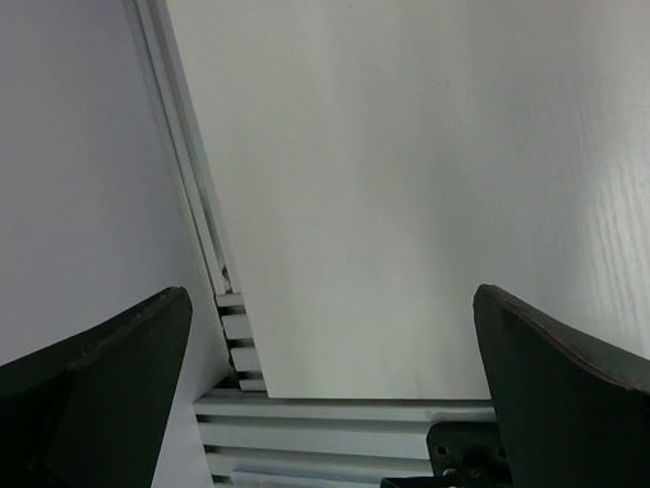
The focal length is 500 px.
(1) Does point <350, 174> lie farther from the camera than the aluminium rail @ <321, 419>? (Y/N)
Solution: N
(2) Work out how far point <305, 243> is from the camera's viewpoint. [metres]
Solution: 0.350m
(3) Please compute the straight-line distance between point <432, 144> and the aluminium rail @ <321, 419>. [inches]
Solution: 8.7in
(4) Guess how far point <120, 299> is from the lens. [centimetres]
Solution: 37.9cm
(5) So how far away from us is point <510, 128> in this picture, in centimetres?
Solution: 27.4cm
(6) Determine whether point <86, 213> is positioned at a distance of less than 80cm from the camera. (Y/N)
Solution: Y
